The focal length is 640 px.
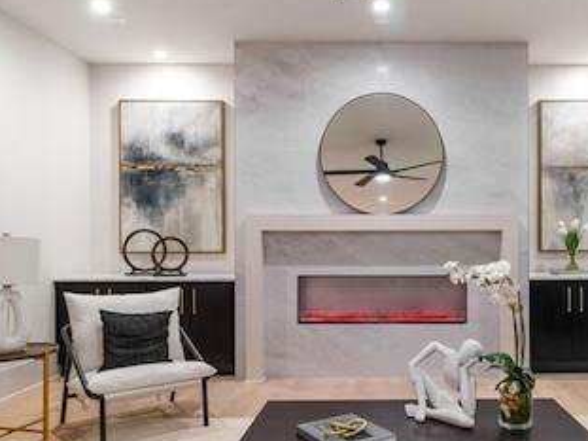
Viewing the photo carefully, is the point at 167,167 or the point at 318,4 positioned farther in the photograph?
the point at 167,167

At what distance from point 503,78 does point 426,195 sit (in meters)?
1.17

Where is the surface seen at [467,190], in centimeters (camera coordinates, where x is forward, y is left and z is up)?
(526, -147, 25)

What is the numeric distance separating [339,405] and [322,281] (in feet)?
8.52

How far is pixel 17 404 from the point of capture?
476cm

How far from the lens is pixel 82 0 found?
4.63 m

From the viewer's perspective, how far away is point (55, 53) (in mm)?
5689

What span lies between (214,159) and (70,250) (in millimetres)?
1452

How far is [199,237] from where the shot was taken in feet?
19.8

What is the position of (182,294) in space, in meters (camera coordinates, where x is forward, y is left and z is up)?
(5.45, 0.89, -0.62)

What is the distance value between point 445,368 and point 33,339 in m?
3.62

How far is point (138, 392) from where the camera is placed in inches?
147

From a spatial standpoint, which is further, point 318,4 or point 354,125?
point 354,125

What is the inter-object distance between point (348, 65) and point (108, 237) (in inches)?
107

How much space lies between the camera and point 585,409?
13.1ft

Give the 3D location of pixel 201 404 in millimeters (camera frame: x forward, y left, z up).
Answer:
(4587, 632, -1294)

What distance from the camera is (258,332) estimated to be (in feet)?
17.6

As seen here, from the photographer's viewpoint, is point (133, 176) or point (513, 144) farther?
point (133, 176)

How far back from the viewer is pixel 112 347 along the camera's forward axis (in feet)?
13.1

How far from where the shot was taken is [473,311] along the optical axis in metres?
5.27

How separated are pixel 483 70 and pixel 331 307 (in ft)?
7.77
